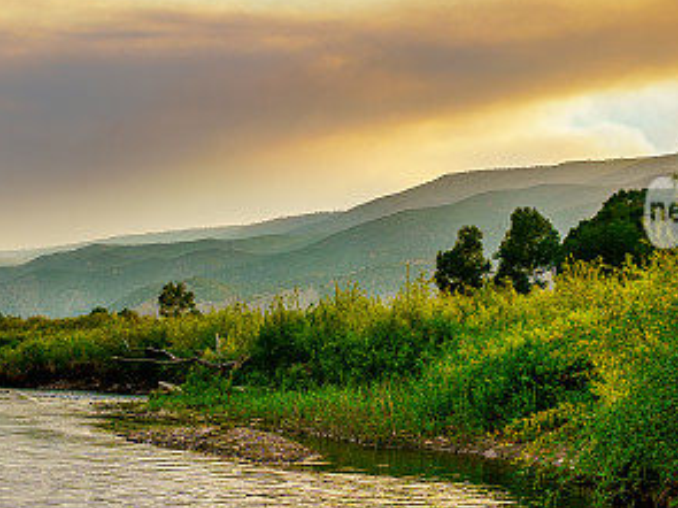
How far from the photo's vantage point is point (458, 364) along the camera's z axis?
1649 inches

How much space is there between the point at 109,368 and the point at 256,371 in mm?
19574

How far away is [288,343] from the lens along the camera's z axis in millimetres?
57873

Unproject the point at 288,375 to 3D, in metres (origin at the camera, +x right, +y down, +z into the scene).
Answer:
(-2.43, 5.68, 56.36)

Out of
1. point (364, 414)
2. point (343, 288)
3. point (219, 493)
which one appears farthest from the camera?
point (343, 288)

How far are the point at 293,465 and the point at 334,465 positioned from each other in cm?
122

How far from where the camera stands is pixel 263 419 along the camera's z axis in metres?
49.2

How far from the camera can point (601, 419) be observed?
82.0 ft

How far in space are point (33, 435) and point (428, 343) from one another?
17.4 meters

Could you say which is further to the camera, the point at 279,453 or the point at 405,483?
the point at 279,453

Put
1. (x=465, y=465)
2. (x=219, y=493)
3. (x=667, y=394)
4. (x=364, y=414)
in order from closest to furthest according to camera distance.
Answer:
1. (x=667, y=394)
2. (x=219, y=493)
3. (x=465, y=465)
4. (x=364, y=414)

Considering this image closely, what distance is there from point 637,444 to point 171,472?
44.3 ft

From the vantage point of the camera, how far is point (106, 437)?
41.9 meters

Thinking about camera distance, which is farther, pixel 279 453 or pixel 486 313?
pixel 486 313

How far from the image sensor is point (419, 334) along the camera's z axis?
170 feet

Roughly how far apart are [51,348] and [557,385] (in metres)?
47.1

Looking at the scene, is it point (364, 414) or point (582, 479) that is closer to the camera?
point (582, 479)

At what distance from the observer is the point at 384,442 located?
42.2 m

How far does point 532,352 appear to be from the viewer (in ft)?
126

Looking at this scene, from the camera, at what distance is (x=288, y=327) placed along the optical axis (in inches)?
2279

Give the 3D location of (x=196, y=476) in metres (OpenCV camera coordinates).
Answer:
(-3.72, 5.77, 31.15)

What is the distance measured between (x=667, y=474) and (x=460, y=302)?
28.2m

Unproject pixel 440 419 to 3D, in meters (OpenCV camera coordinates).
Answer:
(3.39, 5.66, 41.87)
